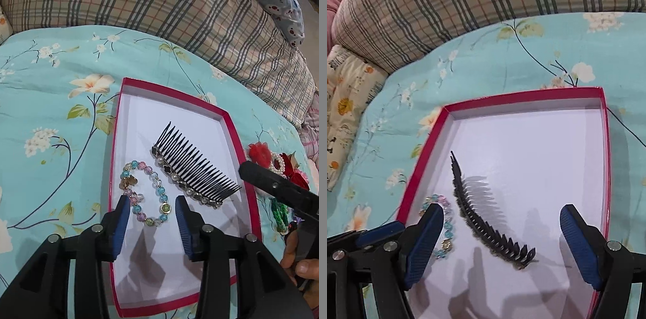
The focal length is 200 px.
In this picture, how far from the camera is point [572, 179]? Use a full sentence. In camera coordinates, point [572, 179] has a depth of 0.166m.
In this picture, how far from the camera is point [493, 186]? Use a full sentence. In camera coordinates, point [493, 186] has a depth of 0.201m.
In this picture, how far from the camera is the white floor located at [555, 165]? Use a full sentence. In camera coordinates, the white floor located at [555, 165] has a depth of 0.181m.
In this picture, how far from the camera is point [397, 94]? Use a full sentence. In camera coordinates, point [397, 94] has a depth of 0.418m.
In this picture, how far from the camera is point [554, 7]? Use a full sentence. In camera coordinates, point [554, 7] has a depth of 0.240m.
In this picture, how far from the camera is point [604, 119]? Use a full sentence. In camera coordinates, point [604, 119] has a depth of 0.156m.
Which one is more in the foreground, point [568, 133] or point [443, 68]? Use a full sentence. Of point [443, 68] and point [568, 133], the one nearer the lens is point [568, 133].
